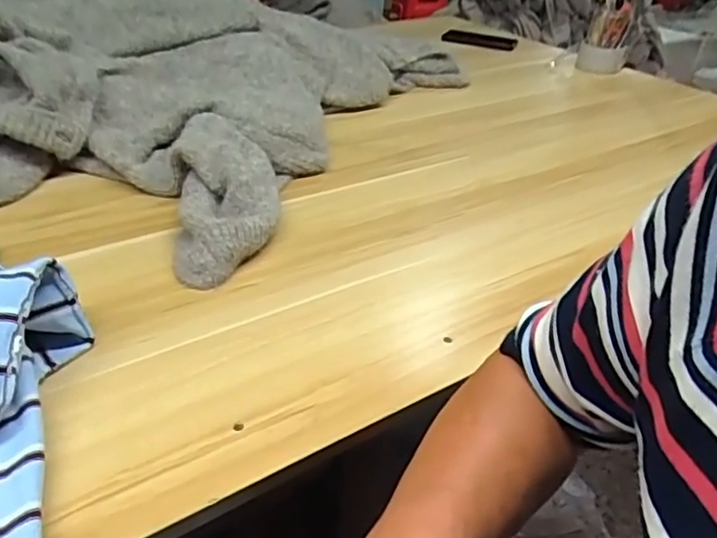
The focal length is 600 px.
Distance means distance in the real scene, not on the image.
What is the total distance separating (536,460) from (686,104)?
0.969m

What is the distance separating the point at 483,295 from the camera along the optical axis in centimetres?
54.0

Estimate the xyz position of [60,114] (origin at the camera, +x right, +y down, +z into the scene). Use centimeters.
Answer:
(-32.3, -16.6, 63.5)

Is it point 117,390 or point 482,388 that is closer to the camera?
point 482,388

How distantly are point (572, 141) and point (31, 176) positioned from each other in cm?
71.2

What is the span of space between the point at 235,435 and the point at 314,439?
5.2cm

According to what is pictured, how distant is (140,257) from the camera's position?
54.9 centimetres

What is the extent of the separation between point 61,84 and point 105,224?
0.574 ft

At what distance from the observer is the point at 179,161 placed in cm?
60.8

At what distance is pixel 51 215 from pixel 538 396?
1.627 ft

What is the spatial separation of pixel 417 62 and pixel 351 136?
0.304 meters

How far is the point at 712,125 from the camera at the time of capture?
3.175ft

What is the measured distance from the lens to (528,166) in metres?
0.800

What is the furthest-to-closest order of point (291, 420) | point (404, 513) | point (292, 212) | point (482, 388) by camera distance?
1. point (292, 212)
2. point (291, 420)
3. point (482, 388)
4. point (404, 513)

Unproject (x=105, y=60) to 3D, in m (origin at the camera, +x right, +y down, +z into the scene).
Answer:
(-0.323, -0.263, 0.750)

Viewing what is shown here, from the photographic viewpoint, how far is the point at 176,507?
336 mm

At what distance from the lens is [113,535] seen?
0.317 metres

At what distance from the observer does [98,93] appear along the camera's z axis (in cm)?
70.1

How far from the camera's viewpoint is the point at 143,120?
71.6 cm

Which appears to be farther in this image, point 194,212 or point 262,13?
point 262,13

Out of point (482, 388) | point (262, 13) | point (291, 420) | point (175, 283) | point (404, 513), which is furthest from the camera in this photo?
point (262, 13)

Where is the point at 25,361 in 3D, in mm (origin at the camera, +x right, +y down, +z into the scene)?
(-217, 60, 378)
